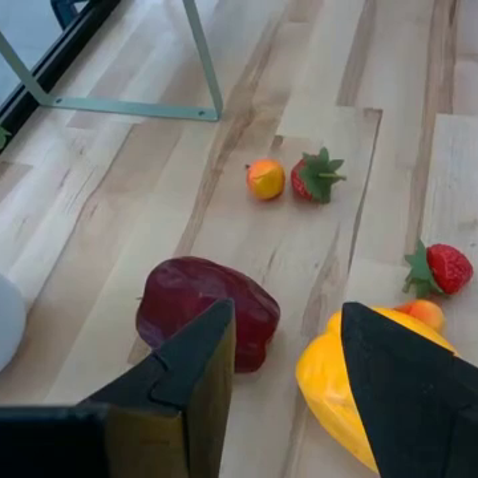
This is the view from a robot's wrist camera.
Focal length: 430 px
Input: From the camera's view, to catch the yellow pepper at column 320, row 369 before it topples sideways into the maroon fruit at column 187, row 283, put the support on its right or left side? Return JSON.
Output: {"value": "left"}
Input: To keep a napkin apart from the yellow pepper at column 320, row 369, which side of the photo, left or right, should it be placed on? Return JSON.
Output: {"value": "left"}
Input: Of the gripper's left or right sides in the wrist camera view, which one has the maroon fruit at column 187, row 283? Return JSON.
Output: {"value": "left"}
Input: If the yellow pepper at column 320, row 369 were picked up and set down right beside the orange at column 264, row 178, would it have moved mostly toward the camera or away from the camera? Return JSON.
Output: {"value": "away from the camera"}
